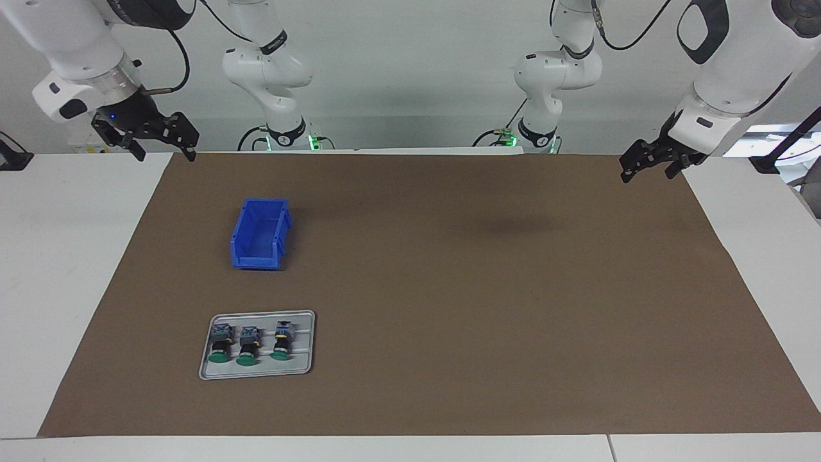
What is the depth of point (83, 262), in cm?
99.3
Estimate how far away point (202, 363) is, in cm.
85.4
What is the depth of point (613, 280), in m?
0.991
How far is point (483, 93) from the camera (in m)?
1.811
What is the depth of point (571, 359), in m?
0.875
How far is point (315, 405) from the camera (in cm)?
81.1
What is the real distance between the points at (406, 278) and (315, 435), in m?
0.397
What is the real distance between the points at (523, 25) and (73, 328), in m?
1.720
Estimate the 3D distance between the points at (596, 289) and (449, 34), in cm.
114.7
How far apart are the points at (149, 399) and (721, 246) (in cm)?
143.1
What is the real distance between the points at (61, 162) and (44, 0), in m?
0.985
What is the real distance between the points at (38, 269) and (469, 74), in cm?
160.0
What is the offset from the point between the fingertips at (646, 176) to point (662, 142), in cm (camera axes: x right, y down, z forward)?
-3.5, -4.3, -10.5
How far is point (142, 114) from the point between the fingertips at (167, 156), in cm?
13.5
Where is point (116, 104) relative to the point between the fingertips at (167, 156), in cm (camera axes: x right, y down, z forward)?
1.9, -4.8, -15.0
